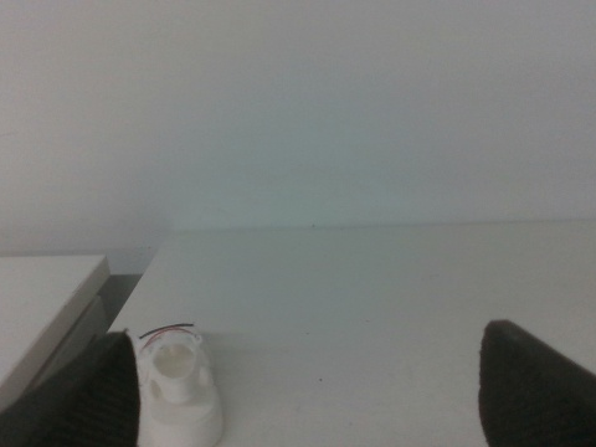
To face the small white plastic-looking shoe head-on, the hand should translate 7.1 cm to the left and 16.7 cm down.
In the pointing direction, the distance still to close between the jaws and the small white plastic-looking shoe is 17.4 cm.
